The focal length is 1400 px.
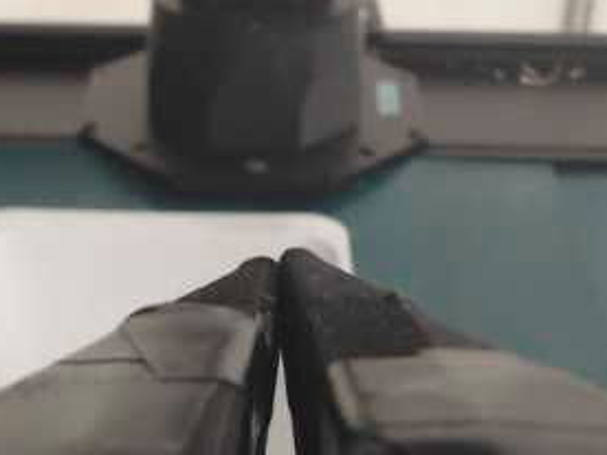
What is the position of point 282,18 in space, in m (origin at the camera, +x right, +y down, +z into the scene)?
(-0.011, -0.114, 0.764)

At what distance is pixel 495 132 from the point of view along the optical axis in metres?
0.838

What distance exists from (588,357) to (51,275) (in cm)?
25.4

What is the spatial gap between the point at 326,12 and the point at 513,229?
16.0 cm

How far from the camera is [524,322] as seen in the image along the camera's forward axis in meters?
0.658

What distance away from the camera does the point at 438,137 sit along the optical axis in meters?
0.827

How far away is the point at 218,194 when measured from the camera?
2.463 feet

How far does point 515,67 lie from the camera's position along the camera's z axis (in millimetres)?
927

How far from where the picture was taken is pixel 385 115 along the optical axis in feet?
2.727

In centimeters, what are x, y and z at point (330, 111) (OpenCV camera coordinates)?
(1.6, -6.6, 79.5)

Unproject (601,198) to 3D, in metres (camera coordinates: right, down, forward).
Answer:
(0.163, -0.016, 0.770)

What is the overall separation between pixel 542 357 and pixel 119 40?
0.409 m

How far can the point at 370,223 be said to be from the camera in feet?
2.413

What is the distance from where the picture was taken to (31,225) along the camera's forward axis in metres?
0.511

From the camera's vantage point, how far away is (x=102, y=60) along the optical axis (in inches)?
36.11

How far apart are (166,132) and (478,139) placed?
18.4 cm
